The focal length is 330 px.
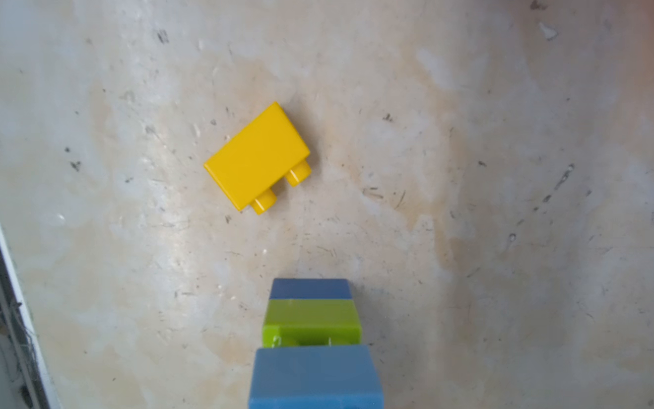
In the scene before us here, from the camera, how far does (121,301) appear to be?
134 millimetres

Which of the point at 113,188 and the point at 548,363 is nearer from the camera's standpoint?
the point at 113,188

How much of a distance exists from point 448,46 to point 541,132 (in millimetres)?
47

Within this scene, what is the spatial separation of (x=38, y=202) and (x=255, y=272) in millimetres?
87

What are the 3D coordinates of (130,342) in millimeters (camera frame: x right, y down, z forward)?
(-86, 56, 137)

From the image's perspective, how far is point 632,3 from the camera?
0.417ft

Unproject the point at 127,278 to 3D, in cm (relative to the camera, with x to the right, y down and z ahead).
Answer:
(-8.2, 2.9, 13.3)

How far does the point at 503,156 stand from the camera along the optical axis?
0.437 feet

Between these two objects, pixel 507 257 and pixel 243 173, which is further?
pixel 507 257

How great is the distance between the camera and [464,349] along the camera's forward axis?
14.6 cm

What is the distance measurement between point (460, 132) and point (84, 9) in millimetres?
138

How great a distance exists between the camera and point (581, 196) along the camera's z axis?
13.7 centimetres

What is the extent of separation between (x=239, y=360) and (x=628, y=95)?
0.182m

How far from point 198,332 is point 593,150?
173 mm

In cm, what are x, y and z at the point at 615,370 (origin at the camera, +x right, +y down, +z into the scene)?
(13.4, 7.2, 15.1)

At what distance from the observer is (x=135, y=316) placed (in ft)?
0.445

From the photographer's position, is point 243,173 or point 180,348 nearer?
point 243,173

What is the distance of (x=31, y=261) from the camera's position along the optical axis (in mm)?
130

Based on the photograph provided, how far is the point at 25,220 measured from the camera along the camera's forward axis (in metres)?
0.128

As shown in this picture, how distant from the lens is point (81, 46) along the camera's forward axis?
0.119m
